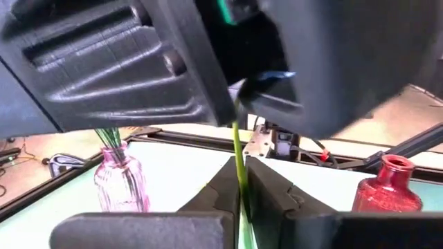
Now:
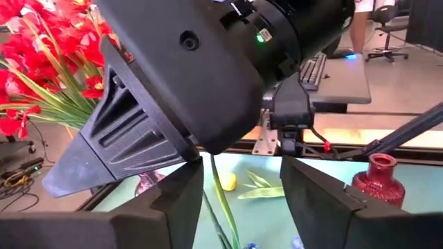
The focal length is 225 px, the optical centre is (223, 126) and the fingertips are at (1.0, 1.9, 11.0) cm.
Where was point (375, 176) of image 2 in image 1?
[388, 180]
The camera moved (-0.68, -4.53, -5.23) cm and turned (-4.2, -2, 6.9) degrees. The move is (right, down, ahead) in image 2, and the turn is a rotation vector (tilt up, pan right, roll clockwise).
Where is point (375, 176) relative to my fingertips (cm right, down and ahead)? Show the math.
Match in image 1: (388, 180)
Lens distortion: small
Without the rotation = (388, 180) rotated by (4.2, 2, -6.9) degrees = (403, 143)
Shift in y = 143 − 176 = -33 px
Pixels from centre = 143 − 126 = 17 px
Depth = (focal length × move down − pixels from centre × move ahead) ÷ shift = (225 × (-4.53) − 17 × (-5.23)) ÷ (-33) = (-1019.25 − (-88.91)) ÷ (-33) = -930.34 ÷ (-33) = 28.2 cm
Right of the camera ≈ 19.3 cm
Down from the camera ≈ 6.4 cm
From the fingertips = (right, down, depth) − fingertips = (19.3, 6.4, 28.2) − (1.0, 1.9, 11.0) = (18.3, 4.5, 17.2) cm
Between the fingers? no
